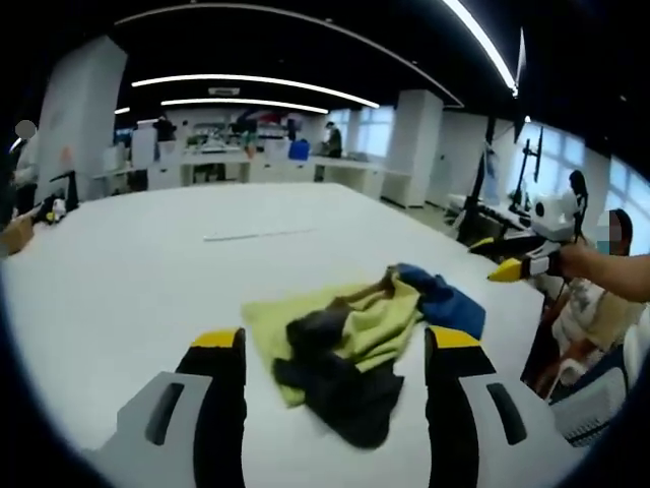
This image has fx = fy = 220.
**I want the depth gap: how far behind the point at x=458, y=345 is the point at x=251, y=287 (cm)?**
roughly 24.5 centimeters

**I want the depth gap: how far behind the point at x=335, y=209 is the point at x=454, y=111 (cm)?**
roughly 276.0 centimeters

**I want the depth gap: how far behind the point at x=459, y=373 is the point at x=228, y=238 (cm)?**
roughly 39.6 centimeters

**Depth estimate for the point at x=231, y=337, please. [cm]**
roughly 8.5 centimeters

